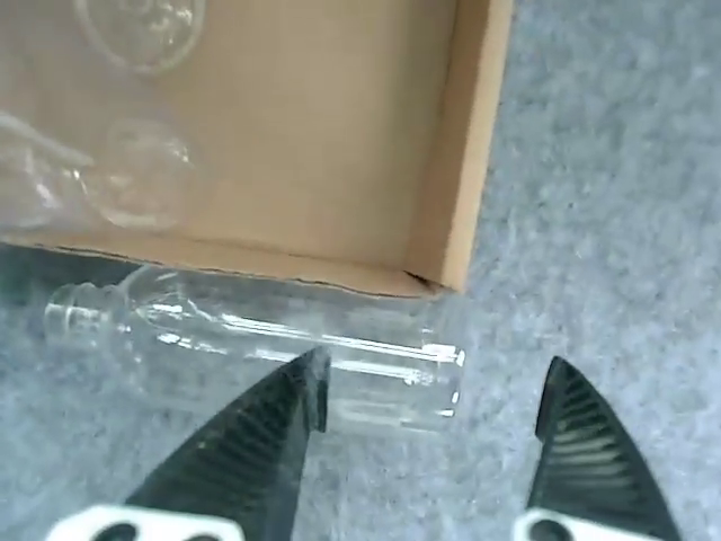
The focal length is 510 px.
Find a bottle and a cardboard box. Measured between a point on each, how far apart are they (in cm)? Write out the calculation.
Bottle: pixel (192, 337), depth ≈ 16.3 cm
Cardboard box: pixel (339, 117), depth ≈ 15.8 cm
Gap in the image plane ≈ 8.4 cm
Depth gap = 16.3 − 15.8 = 0.5 cm
Total distance = √(gap in the image plane² + depth gap²) = √(8.4² + 0.5²) = 8.4 cm
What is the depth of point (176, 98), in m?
0.16
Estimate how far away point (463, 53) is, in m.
0.14
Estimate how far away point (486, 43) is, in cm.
11.8
